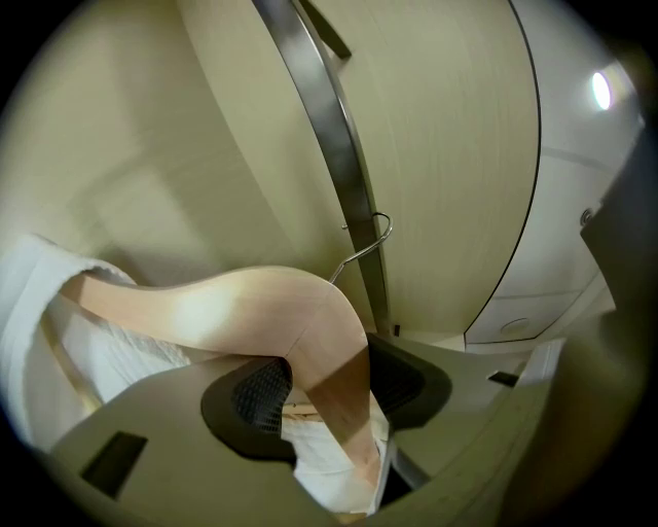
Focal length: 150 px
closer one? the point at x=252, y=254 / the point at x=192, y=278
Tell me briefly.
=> The closer one is the point at x=192, y=278.
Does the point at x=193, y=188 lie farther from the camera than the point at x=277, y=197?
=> no
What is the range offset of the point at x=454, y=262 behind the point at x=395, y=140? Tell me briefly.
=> Estimated 4.2 in.
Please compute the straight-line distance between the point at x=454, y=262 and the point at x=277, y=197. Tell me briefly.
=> I get 17.1 in.
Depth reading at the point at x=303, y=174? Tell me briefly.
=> It's 10.9 in away.
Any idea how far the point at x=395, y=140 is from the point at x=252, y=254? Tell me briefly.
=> 13.6 in
